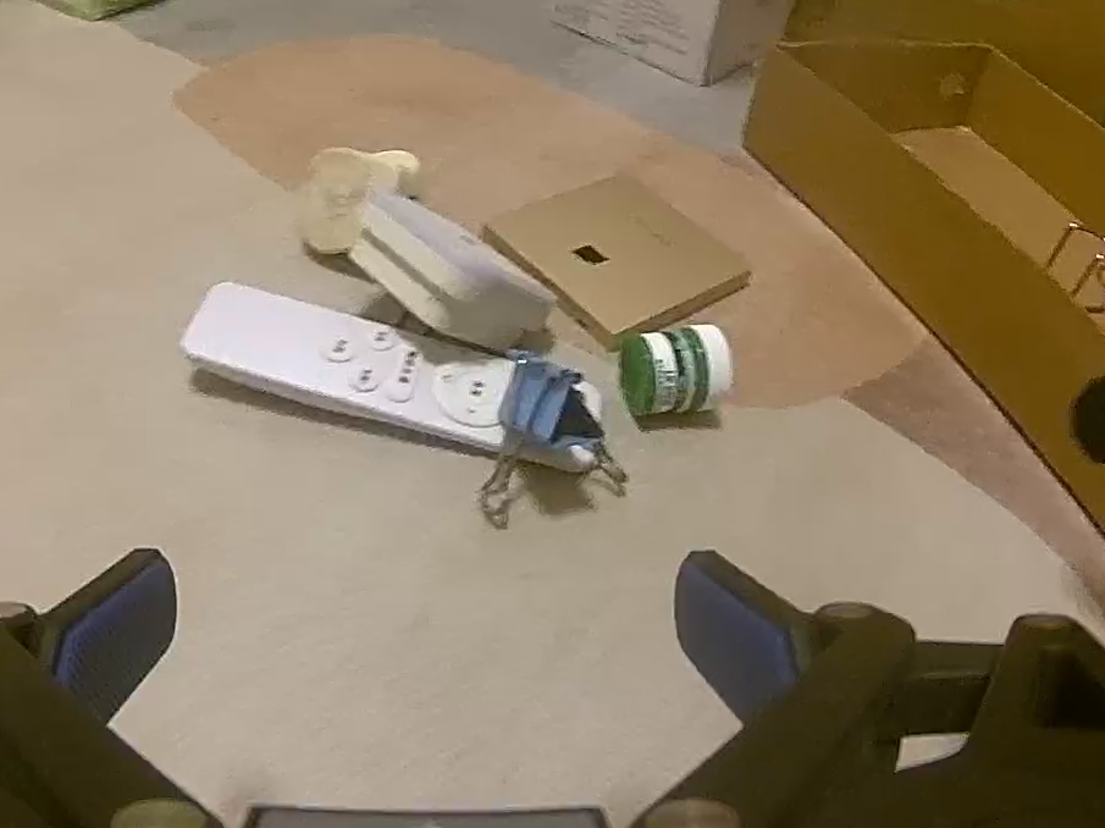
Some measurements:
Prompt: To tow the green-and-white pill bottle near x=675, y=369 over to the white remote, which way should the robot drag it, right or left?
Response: Left

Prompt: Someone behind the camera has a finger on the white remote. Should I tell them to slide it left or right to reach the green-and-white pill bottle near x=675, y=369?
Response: Right

